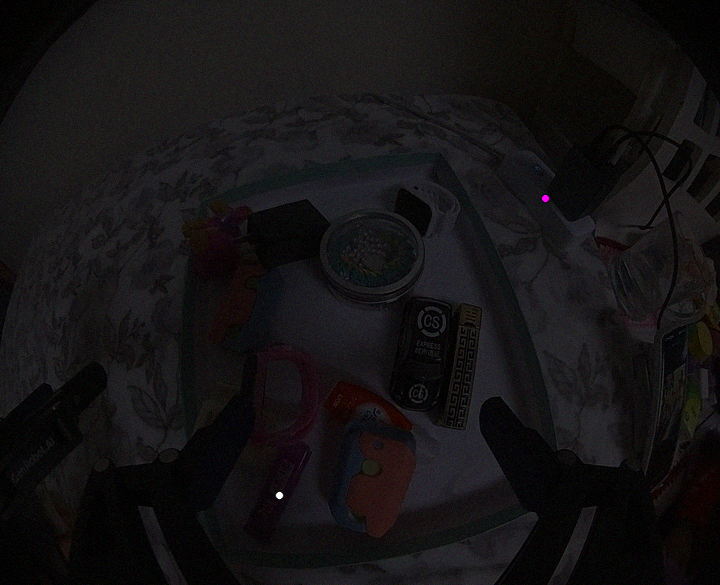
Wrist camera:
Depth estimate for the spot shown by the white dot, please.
14.3 cm.
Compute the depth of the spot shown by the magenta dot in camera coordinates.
20.5 cm.
